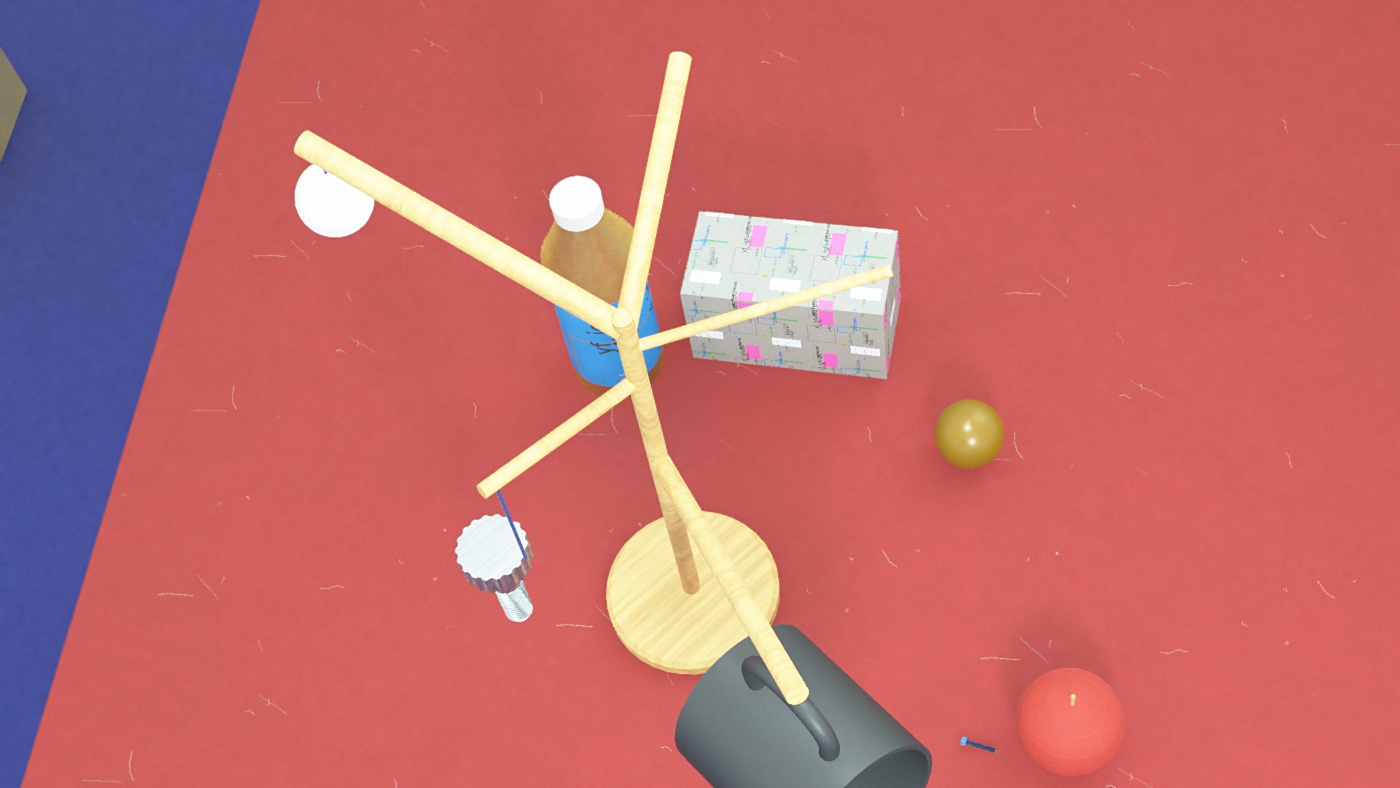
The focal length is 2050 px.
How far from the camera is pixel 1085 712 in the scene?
1137 mm

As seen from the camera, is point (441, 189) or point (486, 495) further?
point (441, 189)

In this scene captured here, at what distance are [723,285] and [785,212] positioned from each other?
5.45 inches

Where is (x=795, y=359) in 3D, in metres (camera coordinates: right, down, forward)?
(0.061, -0.022, 1.321)

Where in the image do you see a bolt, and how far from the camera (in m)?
(497,563), 1.071 m

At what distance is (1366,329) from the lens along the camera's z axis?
1303 millimetres

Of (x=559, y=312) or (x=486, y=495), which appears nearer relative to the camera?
(x=486, y=495)

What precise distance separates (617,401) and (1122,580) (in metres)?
0.376

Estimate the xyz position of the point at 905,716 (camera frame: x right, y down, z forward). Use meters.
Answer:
(0.121, 0.189, 1.205)

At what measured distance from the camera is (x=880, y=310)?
1.256 meters

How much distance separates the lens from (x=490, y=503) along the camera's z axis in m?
1.307

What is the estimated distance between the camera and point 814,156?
141.8 centimetres

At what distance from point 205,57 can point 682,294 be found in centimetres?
154.5

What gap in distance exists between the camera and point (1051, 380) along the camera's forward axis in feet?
4.292

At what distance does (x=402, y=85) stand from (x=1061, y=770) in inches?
27.26

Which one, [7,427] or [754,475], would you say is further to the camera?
[7,427]

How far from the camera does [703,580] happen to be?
4.094 ft

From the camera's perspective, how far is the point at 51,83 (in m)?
2.649
